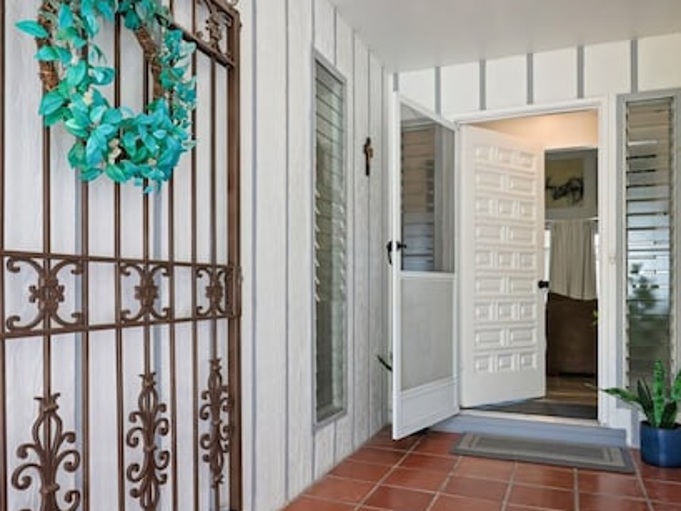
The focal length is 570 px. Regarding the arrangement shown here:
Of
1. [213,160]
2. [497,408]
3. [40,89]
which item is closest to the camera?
[40,89]

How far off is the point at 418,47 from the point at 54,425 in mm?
3188

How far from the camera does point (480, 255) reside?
4.08m

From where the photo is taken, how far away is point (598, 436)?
140 inches

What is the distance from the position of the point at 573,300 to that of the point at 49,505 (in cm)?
600

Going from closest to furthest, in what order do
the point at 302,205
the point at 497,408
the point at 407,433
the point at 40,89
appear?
1. the point at 40,89
2. the point at 302,205
3. the point at 407,433
4. the point at 497,408

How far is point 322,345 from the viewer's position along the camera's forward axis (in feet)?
9.84

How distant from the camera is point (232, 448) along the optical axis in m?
2.02

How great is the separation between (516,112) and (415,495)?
2546 millimetres

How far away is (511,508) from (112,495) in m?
1.77

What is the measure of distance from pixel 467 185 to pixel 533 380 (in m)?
1.60

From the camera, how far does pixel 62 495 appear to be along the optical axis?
4.51 feet

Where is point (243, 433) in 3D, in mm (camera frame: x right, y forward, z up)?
(-377, 2174, -693)

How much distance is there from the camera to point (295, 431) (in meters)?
2.60

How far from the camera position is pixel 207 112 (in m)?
2.05

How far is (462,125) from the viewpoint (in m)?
4.05

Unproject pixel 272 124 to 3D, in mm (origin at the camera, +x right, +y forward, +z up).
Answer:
(-297, 2487, 561)

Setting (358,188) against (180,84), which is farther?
(358,188)

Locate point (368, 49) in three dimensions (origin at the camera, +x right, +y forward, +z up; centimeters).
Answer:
(17, 377, 131)

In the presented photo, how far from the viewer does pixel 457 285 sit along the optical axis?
13.0ft

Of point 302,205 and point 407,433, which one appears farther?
point 407,433

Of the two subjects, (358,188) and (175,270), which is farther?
(358,188)

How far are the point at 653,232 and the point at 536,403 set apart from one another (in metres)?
1.56
